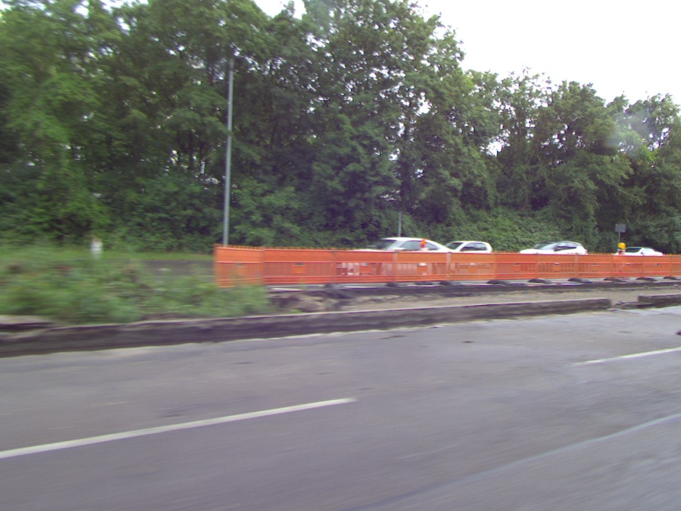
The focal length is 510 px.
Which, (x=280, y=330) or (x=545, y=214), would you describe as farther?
(x=545, y=214)

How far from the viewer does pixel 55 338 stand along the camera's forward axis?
7.41m

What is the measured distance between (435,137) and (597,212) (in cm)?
1759

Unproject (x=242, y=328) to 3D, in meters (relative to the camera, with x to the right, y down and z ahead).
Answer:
(-1.62, 1.16, 8.61)

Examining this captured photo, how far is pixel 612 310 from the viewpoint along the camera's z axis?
11.8 m

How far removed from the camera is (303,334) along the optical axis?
8637 mm

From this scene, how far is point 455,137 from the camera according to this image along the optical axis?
3264cm

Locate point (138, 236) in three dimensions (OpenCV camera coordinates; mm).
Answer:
(-10114, -959, 26211)

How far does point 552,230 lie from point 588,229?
6.19m

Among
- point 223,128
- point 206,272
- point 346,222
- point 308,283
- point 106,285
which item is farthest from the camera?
point 346,222

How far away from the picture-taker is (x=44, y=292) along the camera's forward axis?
766cm

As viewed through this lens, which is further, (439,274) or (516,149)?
(516,149)

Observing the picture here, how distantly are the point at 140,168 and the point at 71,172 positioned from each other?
542 cm

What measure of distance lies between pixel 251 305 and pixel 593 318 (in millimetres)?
6647

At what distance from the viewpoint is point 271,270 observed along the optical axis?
545 inches

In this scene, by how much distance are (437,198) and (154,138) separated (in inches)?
746

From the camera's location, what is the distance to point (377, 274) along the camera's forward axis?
15517 mm

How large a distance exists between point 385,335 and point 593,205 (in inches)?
1678

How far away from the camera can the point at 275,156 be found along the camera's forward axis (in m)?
33.0

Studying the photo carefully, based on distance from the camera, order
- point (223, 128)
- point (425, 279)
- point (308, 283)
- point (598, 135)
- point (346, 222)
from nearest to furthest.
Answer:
point (308, 283) < point (425, 279) < point (223, 128) < point (346, 222) < point (598, 135)

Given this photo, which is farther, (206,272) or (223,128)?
(223,128)

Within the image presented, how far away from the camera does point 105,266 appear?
944cm

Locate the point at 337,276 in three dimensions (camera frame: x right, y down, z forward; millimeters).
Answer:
(-62, 587, 14926)
